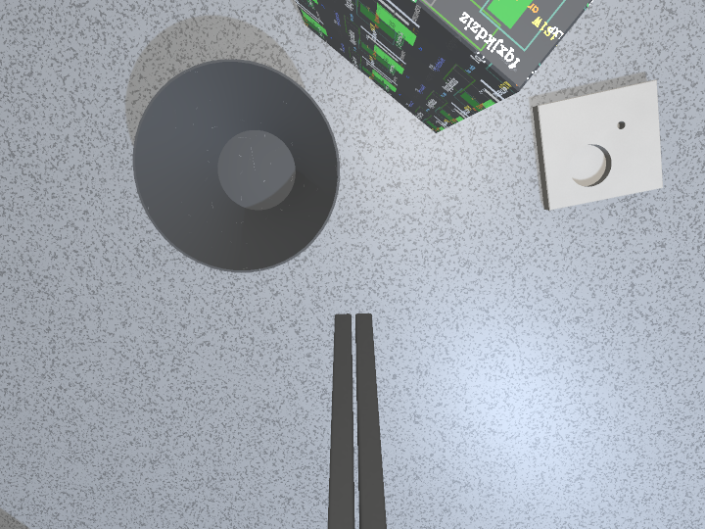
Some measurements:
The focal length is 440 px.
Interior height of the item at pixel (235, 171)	4.7 centimetres
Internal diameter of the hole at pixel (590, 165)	2.7 centimetres
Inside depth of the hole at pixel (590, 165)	0.7 centimetres
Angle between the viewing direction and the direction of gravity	13°
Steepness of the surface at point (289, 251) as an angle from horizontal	57°
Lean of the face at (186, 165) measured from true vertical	34°
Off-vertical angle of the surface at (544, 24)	90°
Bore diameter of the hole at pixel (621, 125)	0.5 centimetres
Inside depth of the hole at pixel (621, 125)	0.6 centimetres
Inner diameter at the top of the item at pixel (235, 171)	11.5 centimetres
